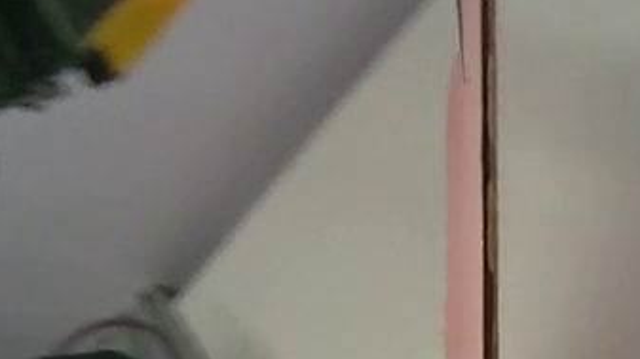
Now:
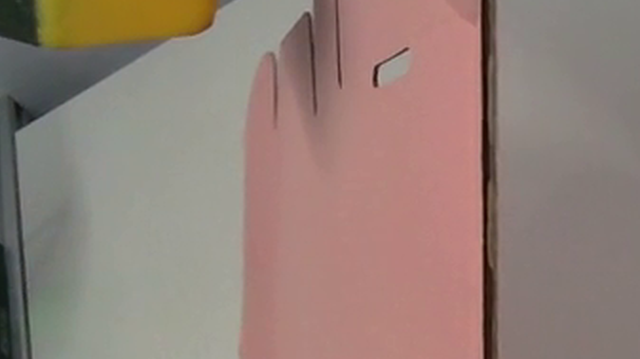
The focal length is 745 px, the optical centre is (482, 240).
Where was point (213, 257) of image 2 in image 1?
[389, 326]
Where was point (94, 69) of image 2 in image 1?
[215, 236]
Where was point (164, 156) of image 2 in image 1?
[311, 272]
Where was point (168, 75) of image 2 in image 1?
[284, 213]
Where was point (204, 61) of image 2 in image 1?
[310, 191]
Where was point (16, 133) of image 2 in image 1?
[174, 308]
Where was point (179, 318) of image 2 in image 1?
out of view
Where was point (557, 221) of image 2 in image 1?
out of view
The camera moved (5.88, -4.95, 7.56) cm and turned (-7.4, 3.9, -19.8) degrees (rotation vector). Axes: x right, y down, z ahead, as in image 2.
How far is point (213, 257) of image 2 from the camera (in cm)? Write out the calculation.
In image 1: (389, 326)
Lens distortion: small
Corrected for the turn = (389, 326) rotated by (7.4, -3.9, 19.8) degrees = (331, 186)
Parallax in x = 331 - 213 = 118 px
Pixels from centre = 331 - 482 = -151 px
Depth = (focal length * move right - pixels from centre * move ahead) / parallax = (745 * 5.88 - (-151) * 7.56) / 118 = (4380.6 - (-1141.56)) / 118 = 5522.16 / 118 = 46.8 cm
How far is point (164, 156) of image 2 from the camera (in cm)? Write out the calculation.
In image 1: (311, 272)
Lens distortion: small
Corrected for the turn = (311, 272) rotated by (7.4, -3.9, 19.8) degrees = (272, 107)
Parallax in x = 272 - 164 = 108 px
Pixels from centre = 272 - 482 = -210 px
Depth = (focal length * move right - pixels from centre * move ahead) / parallax = (745 * 5.88 - (-210) * 7.56) / 108 = (4380.6 - (-1587.6)) / 108 = 5968.2 / 108 = 55.3 cm
